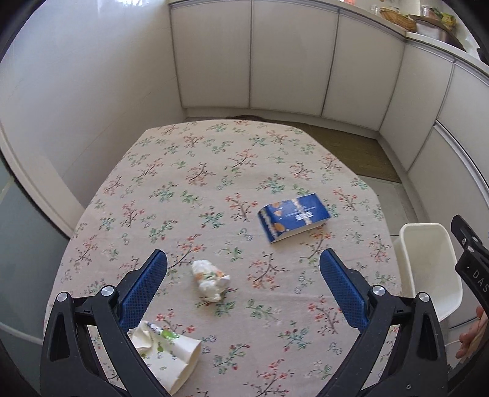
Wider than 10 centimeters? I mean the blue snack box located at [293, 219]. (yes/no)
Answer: No
